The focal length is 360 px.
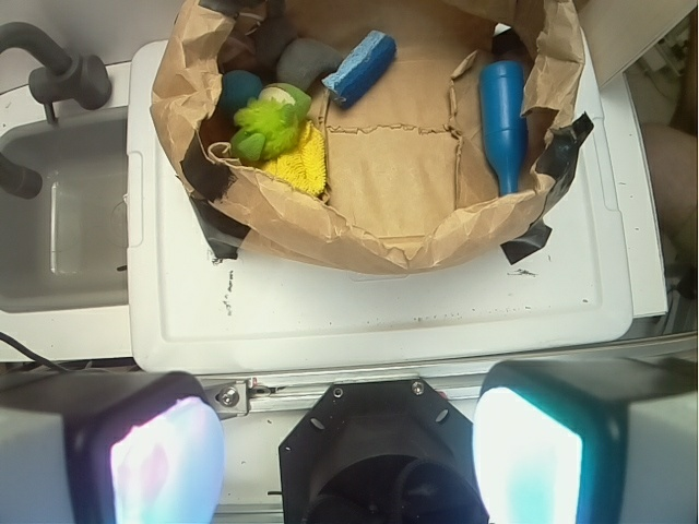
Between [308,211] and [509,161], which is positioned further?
[509,161]

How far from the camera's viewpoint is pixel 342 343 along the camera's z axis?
11.14 inches

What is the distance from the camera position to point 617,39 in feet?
0.849

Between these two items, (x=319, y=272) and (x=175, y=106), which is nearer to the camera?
(x=175, y=106)

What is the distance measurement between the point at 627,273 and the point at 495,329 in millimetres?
127

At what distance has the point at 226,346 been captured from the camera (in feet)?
0.933

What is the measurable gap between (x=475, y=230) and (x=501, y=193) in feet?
0.426

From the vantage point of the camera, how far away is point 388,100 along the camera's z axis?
29.7cm

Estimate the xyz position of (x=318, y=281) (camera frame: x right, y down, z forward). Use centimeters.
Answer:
(-1.1, 1.1, 28.8)

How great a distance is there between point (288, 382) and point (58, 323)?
0.223 meters

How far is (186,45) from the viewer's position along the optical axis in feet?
0.630

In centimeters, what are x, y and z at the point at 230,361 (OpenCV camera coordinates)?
(-8.0, 7.5, 28.3)

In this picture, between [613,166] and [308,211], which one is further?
[613,166]

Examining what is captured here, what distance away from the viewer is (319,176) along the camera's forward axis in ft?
0.871

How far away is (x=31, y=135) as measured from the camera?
1.138 ft

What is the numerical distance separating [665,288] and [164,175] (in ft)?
1.465

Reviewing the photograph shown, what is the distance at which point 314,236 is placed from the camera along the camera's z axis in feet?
0.571

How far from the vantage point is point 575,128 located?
170mm

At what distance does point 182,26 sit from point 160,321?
21.0cm

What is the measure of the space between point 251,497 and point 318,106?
1.051 feet

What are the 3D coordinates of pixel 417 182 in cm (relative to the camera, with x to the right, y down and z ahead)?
(6.9, -6.8, 28.9)
